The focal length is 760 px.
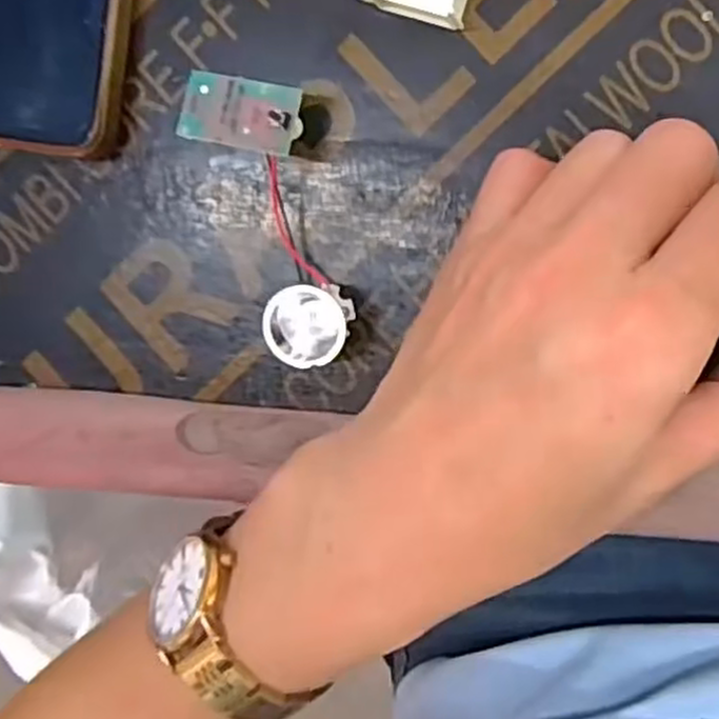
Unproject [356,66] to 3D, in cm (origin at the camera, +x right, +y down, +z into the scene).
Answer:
(-0.1, -8.5, 21.7)

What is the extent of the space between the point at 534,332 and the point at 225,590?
10.2 centimetres

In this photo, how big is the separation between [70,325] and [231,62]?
0.094m

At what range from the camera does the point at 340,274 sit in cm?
22.8

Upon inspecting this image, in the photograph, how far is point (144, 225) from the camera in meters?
0.242

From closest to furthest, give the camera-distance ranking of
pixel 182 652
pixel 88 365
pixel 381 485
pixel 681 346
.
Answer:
1. pixel 681 346
2. pixel 381 485
3. pixel 182 652
4. pixel 88 365

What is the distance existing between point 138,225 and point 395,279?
3.18 inches

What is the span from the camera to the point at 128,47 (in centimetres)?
23.1

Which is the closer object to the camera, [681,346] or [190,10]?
[681,346]

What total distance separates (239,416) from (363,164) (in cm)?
8.4

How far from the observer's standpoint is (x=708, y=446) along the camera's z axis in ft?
0.597

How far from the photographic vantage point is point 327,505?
0.187 m

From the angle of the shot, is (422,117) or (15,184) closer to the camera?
(422,117)

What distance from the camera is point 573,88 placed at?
0.203 metres

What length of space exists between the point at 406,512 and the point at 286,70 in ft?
0.434

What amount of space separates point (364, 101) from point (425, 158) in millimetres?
25

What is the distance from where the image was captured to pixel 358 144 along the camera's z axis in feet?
0.721

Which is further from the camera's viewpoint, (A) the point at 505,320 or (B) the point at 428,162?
(B) the point at 428,162

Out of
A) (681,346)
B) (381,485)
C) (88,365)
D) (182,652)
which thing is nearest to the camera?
(681,346)

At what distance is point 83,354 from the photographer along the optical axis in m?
0.254

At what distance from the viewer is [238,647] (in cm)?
20.0

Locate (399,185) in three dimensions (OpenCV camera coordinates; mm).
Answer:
(12, -50, 218)

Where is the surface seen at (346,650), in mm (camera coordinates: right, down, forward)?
(-2, 66, 189)
